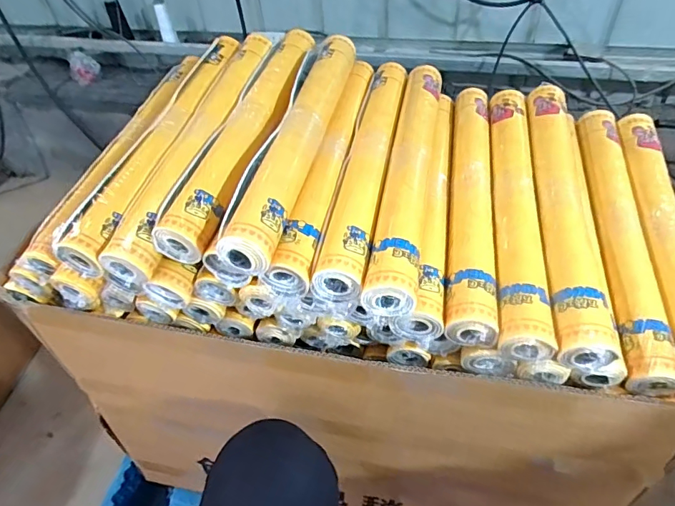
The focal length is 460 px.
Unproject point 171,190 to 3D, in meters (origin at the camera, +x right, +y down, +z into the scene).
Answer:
(-0.216, -0.082, 0.601)

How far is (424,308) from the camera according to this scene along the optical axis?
1.775 feet

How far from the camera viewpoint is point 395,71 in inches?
32.38

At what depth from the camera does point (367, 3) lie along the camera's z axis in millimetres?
1472

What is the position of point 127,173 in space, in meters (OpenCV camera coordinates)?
(-0.285, -0.108, 0.626)

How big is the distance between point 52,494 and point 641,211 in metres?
1.42

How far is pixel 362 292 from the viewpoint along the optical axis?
1.742ft

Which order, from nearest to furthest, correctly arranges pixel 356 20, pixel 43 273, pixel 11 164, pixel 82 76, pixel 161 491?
pixel 43 273 → pixel 161 491 → pixel 356 20 → pixel 82 76 → pixel 11 164

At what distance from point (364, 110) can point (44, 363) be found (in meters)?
1.26

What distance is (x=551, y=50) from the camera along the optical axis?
1340 mm

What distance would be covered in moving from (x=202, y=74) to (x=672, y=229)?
76.4cm

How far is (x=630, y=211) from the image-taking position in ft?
2.19

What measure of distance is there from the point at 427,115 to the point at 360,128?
4.34 inches

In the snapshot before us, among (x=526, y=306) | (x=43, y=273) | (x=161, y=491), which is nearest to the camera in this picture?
(x=526, y=306)

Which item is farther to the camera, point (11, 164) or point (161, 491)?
point (11, 164)

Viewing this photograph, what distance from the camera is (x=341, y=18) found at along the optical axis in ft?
5.01

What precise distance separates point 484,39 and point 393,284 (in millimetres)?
1203

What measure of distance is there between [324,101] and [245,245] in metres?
0.32

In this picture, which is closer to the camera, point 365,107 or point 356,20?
point 365,107

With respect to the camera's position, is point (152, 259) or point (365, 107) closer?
point (152, 259)

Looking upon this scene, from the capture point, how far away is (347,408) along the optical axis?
73.9 cm

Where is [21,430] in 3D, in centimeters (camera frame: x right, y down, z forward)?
(-87.0, 49.0, 126.9)

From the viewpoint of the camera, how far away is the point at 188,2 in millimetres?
1630
